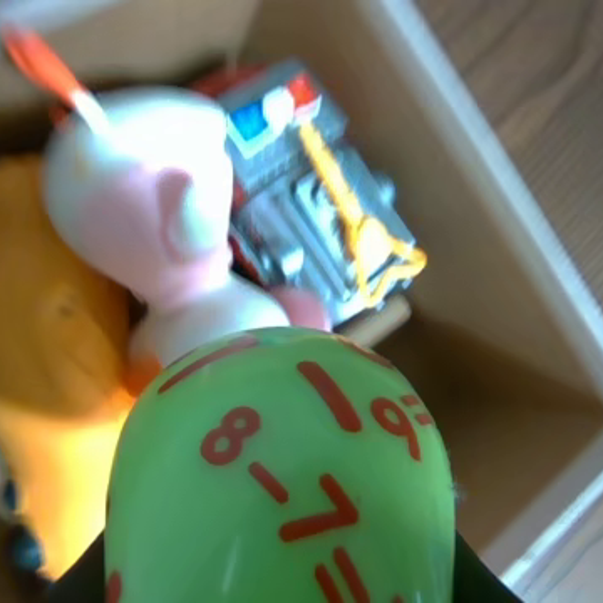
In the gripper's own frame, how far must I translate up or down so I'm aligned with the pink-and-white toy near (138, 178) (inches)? up: 1.5 in
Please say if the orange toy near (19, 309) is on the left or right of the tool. left
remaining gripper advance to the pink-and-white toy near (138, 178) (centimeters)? approx. 7.1 cm
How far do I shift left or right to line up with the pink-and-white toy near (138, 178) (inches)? left: 1.3 in
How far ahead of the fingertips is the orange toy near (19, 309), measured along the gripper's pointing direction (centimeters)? approx. 6.4 cm
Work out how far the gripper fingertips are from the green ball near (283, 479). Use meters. approx. 0.035 m
